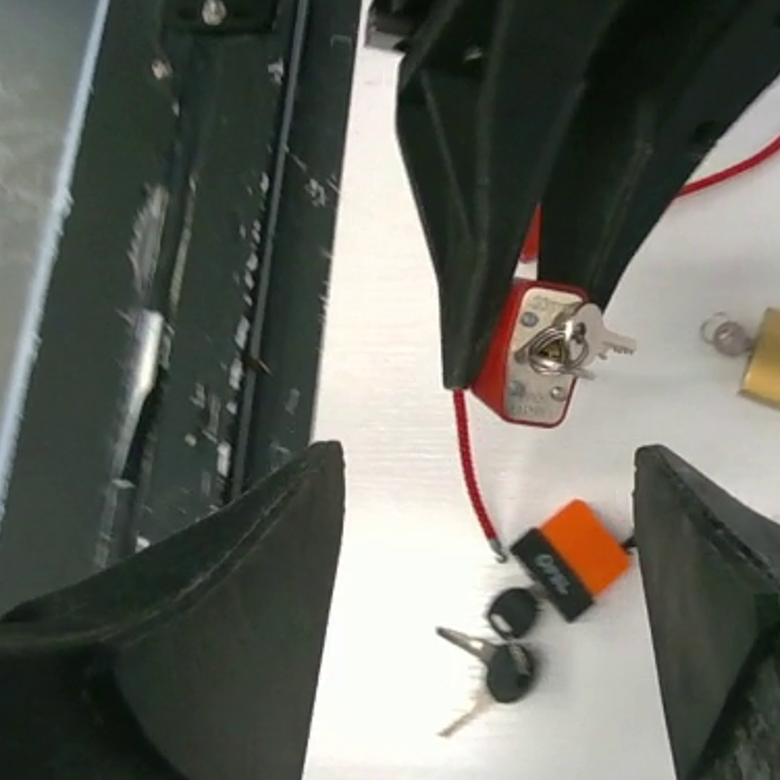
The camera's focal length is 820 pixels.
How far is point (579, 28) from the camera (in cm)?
14.9
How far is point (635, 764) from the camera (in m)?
0.374
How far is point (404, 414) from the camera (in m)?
0.430
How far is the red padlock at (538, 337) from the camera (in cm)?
19.2
